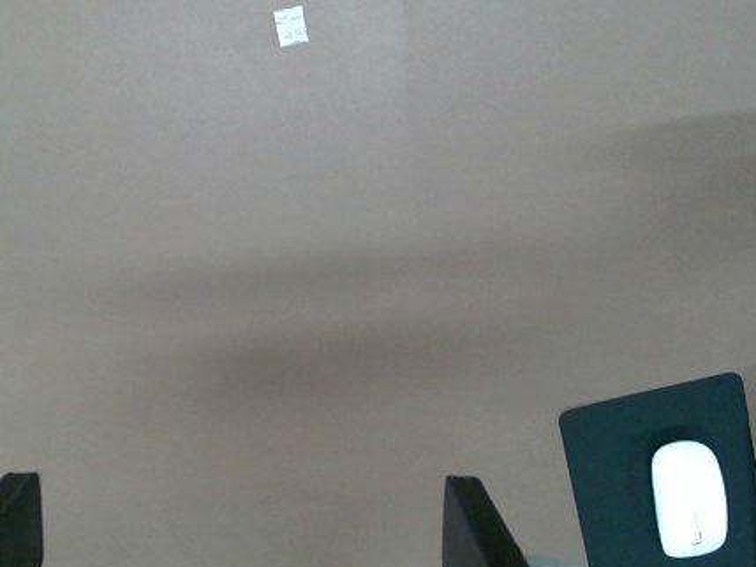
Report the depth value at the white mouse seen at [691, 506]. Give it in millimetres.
599 millimetres
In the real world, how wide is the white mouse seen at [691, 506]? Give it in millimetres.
60 millimetres
